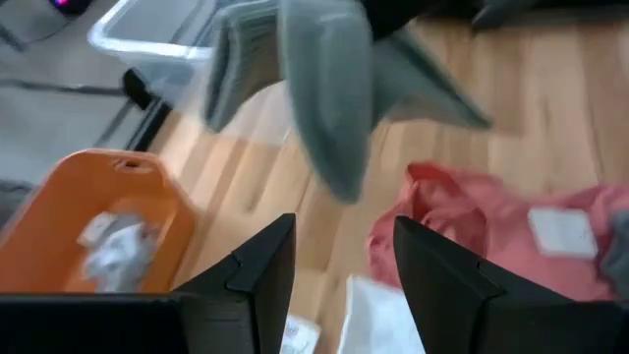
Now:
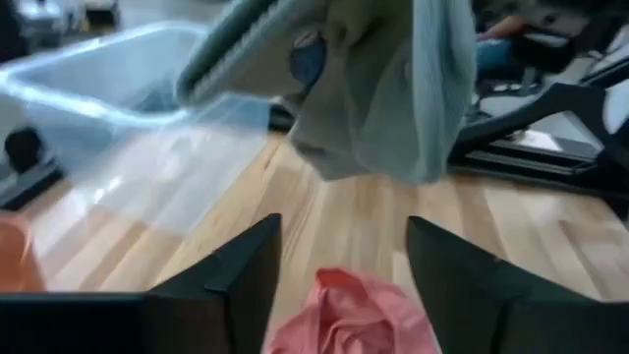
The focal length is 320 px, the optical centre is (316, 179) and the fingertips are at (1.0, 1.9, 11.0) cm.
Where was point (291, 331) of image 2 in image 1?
[386, 223]
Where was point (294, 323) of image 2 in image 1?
[388, 216]
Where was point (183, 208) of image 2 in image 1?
[272, 123]
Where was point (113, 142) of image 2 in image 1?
[197, 75]
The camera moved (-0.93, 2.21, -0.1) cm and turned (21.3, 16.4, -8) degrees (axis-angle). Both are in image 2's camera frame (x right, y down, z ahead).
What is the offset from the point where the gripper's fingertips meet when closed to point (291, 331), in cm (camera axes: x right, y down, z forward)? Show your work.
In image 1: (386, 223)
Lens distortion: small
Without the rotation = (386, 223) rotated by (-21.3, -16.4, 8) degrees = (279, 360)
Parallax in y = 360 − 331 = 29 px
Pixels from centre = 360 − 179 = 181 px
Depth = (focal length × move down − pixels from centre × move ahead) / parallax = (320 × 2.21 − 181 × (-0.1)) / 29 = (707.2 − (-18.1)) / 29 = 725.3 / 29 = 25.0 cm
Right of the camera = (x − centre x) × depth / focal length = (291 − 316) × 25.0 / 320 = -2.0 cm
Down from the camera = (y − centre y) × depth / focal length = (331 − 179) × 25.0 / 320 = 11.9 cm
Offset = (right, down, depth) − fingertips = (-2.0, 11.9, 25.0) − (1.0, 1.9, 11.0) = (-3.0, 10.0, 14.0) cm
Would the fingertips close on that exact spot? no
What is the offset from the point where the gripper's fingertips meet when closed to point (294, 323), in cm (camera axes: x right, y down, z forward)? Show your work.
In image 1: (388, 216)
Lens distortion: small
Without the rotation = (388, 216) rotated by (-21.3, -16.4, 8) degrees = (282, 351)
Parallax in y = 351 − 323 = 28 px
Pixels from centre = 351 − 179 = 172 px
Depth = (focal length × move down − pixels from centre × move ahead) / parallax = (320 × 2.21 − 172 × (-0.1)) / 28 = (707.2 − (-17.2)) / 28 = 724.4 / 28 = 25.9 cm
Right of the camera = (x − centre x) × depth / focal length = (294 − 316) × 25.9 / 320 = -1.8 cm
Down from the camera = (y − centre y) × depth / focal length = (323 − 179) × 25.9 / 320 = 11.7 cm
Offset = (right, down, depth) − fingertips = (-1.8, 11.7, 25.9) − (1.0, 1.9, 11.0) = (-2.8, 9.8, 14.9) cm
Would the fingertips close on that exact spot? no
